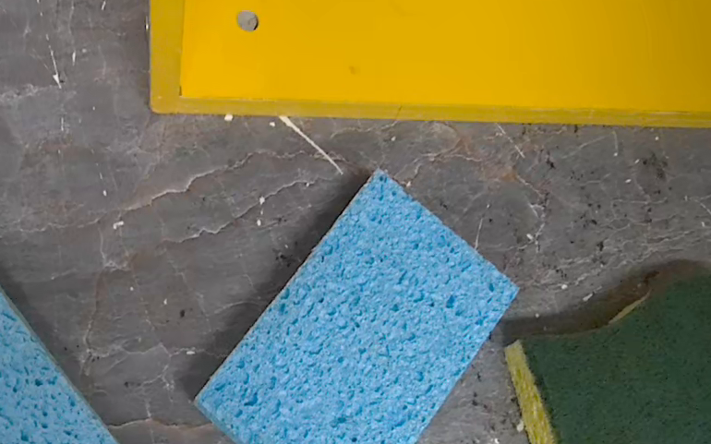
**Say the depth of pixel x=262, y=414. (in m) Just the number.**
0.224

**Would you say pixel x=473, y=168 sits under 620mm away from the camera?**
Yes.

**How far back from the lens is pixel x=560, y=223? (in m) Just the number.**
0.314

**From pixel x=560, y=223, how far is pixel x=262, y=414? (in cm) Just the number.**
16.6

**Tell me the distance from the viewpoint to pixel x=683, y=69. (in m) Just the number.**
0.352

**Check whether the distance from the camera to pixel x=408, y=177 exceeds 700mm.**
No.

